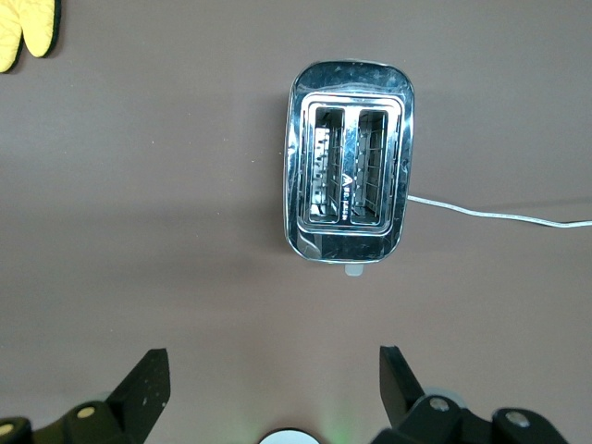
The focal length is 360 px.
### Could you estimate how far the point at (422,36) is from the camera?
about 58.0 cm

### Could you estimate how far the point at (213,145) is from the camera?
about 61.1 cm

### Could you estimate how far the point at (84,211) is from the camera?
about 63.3 cm

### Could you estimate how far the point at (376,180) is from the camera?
about 47.2 cm

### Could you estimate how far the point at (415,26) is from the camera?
about 57.7 cm

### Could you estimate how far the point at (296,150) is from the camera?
about 43.4 cm

